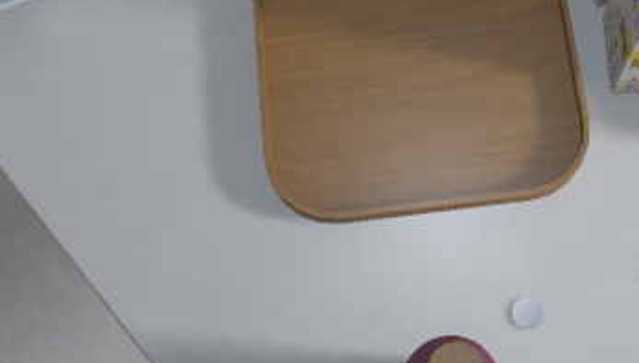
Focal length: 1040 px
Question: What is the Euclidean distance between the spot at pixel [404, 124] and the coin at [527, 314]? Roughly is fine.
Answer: 17 cm

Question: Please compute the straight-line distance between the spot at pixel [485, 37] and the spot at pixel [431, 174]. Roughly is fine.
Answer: 12 cm

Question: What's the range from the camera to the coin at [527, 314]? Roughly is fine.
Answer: 76 cm

